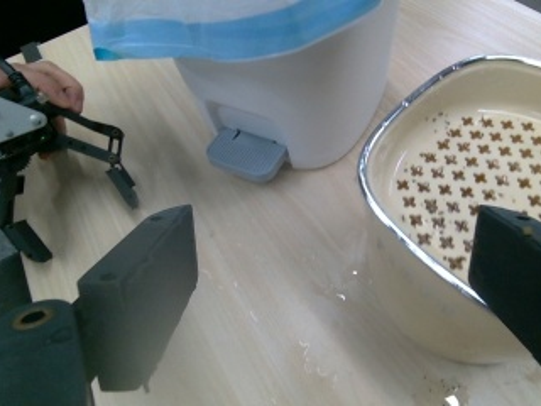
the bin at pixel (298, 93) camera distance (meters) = 0.258
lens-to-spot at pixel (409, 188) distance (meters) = 0.195
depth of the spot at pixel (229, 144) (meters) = 0.332
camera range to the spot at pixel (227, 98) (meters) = 0.287
